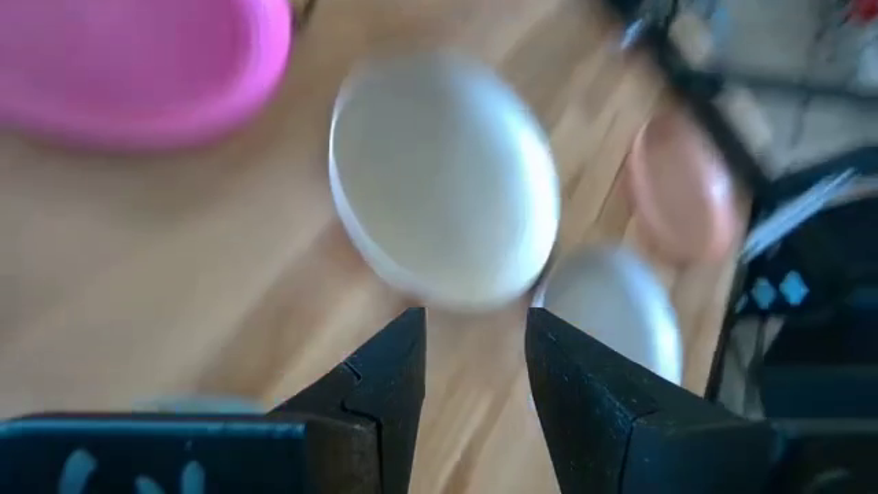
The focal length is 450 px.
Question: Does the hand's line of travel pass the off-white plate seen at (443, 179) at a distance of 30 mm or less?
Answer: yep

Question: distance camera the off-white plate seen at (443, 179)
Give it in millimeters. A rough figure will do. Number only.
Answer: 355

